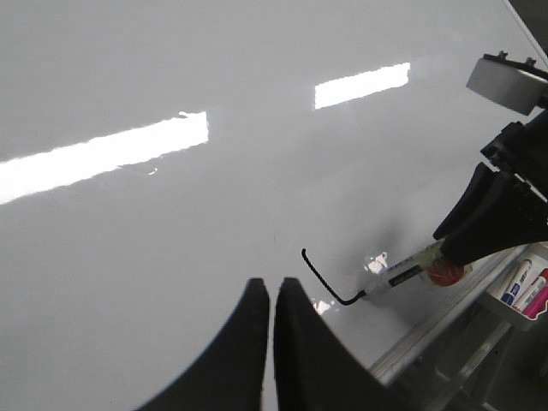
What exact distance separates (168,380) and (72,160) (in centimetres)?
15.5

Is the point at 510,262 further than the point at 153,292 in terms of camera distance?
Yes

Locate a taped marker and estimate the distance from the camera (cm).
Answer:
[402, 276], 34.0 cm

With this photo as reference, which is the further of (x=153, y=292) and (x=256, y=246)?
(x=256, y=246)

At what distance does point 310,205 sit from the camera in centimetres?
37.1

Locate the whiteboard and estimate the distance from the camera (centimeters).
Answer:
(155, 258), 28.6 centimeters

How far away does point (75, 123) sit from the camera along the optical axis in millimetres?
294

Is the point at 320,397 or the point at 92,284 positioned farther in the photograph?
the point at 92,284

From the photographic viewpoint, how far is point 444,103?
53.2cm

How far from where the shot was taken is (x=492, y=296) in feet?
2.143

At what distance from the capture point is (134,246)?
282mm

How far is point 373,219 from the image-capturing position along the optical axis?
15.80 inches

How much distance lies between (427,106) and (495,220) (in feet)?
0.836

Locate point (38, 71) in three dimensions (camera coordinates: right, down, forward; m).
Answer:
(-0.163, -0.081, 0.294)

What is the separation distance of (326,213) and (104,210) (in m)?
0.185

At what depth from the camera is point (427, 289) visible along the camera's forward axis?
15.74 inches

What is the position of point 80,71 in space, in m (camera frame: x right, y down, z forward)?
(-0.141, -0.085, 0.310)

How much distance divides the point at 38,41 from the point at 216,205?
171mm

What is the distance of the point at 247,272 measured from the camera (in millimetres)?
316
